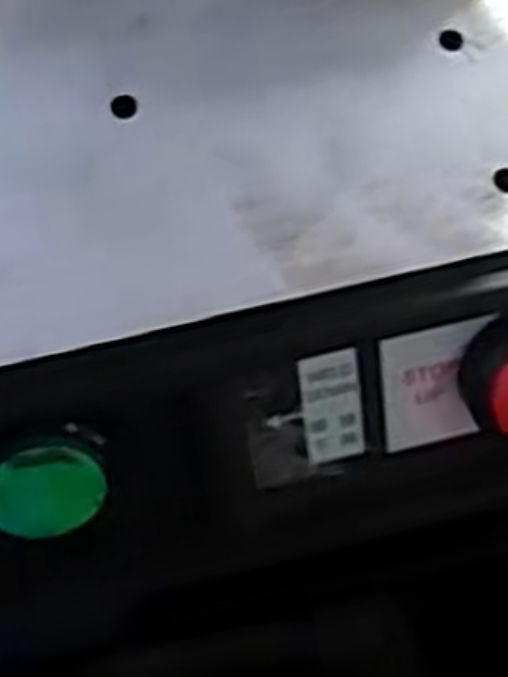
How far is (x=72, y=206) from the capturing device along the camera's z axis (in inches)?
13.30

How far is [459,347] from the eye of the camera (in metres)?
0.356

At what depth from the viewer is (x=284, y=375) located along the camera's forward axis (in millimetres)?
349

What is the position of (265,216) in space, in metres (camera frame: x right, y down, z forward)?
(0.003, -0.034, 0.337)

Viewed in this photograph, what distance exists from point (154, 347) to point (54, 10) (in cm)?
11.0

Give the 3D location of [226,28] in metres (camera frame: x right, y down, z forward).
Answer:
(-0.008, -0.093, 0.359)

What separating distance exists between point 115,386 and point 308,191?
76mm

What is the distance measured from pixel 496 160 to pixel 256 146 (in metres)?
0.069

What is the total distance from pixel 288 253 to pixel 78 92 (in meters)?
0.080

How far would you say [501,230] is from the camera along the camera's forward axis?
33.6 centimetres

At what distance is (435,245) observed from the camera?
0.333m

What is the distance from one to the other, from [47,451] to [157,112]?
0.329 ft

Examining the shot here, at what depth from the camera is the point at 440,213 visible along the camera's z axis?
336mm

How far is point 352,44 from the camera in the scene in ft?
1.173

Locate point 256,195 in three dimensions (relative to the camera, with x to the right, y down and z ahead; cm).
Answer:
(0.1, -4.0, 34.0)

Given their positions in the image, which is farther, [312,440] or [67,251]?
[312,440]

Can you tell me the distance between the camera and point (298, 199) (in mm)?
339

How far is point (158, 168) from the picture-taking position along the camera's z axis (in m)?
0.343

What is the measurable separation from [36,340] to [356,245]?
9.0 cm
